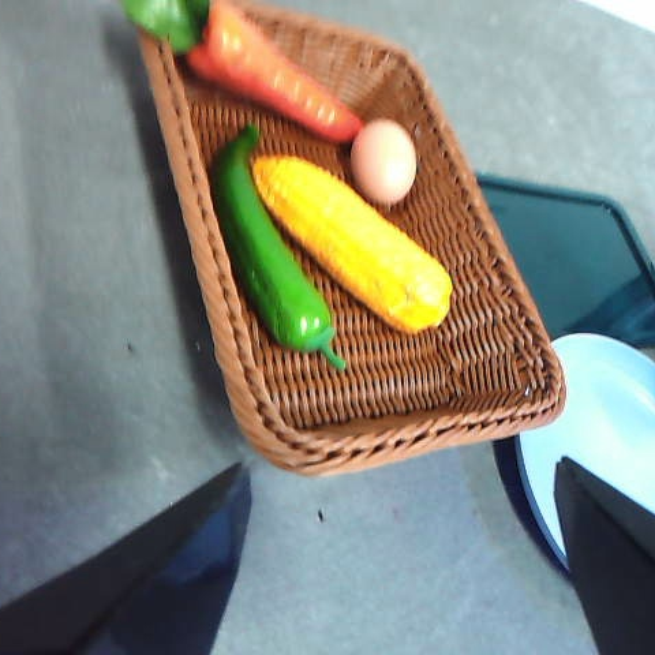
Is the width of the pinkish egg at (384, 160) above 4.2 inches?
no
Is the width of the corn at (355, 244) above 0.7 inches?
yes
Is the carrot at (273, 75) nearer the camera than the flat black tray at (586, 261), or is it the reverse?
the carrot
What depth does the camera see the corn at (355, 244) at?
about 14 inches
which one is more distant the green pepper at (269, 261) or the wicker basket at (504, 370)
the wicker basket
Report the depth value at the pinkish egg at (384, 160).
about 16 inches
